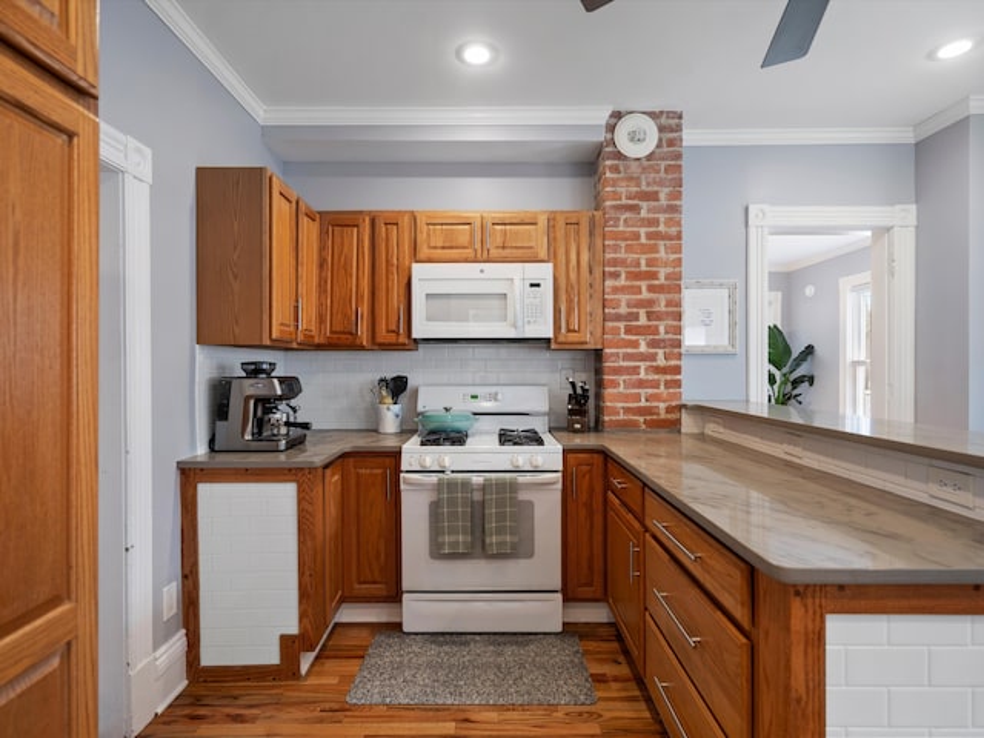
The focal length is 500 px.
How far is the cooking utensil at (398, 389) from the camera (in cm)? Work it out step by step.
Edge pixels: (398, 374), (398, 403)
Actual size: about 17.9 cm
Size in pixels = 403 - 374 = 29 px
Distance = focal length * actual size / size in pixels = 500 * 17.9 / 29 = 308.6 cm
